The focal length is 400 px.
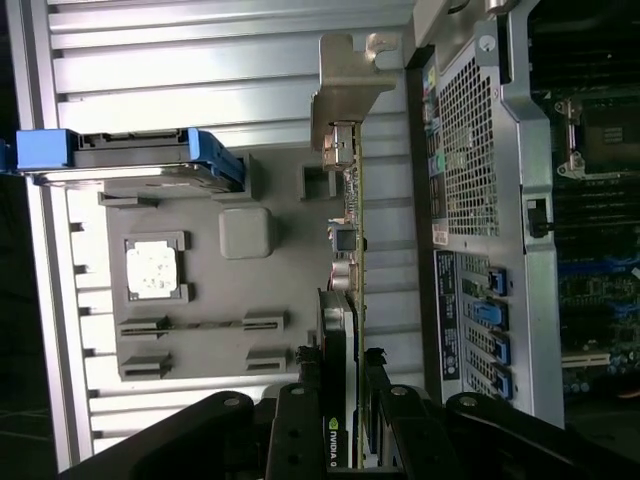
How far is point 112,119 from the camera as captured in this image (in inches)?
14.33

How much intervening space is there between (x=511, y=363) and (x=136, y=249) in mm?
304

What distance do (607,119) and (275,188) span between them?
30.1cm

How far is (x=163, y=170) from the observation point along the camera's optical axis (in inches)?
8.42

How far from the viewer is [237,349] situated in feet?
1.20

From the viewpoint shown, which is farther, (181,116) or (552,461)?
(181,116)

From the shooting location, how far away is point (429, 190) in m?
0.35

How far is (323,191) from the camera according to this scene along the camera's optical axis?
354mm

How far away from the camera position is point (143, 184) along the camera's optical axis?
24.6cm

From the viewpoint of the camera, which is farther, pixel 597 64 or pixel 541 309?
pixel 597 64

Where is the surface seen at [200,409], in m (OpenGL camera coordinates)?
(-0.029, -0.040, -0.096)

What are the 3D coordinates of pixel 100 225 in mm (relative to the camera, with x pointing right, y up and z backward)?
(-206, 18, -368)

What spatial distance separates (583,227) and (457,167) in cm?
15.6

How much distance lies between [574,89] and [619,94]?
0.132 ft

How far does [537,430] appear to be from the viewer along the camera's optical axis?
88 millimetres

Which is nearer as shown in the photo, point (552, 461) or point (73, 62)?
point (552, 461)

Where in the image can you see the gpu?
(349, 251)

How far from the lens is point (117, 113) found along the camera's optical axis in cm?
36.4
